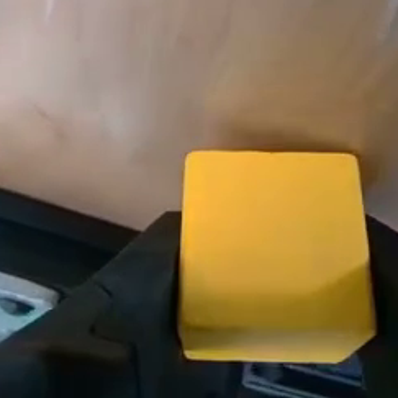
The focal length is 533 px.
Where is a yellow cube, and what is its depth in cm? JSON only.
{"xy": [270, 236], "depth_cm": 8.2}
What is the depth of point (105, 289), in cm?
7.2
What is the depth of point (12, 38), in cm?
8.3
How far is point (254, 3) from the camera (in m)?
0.067
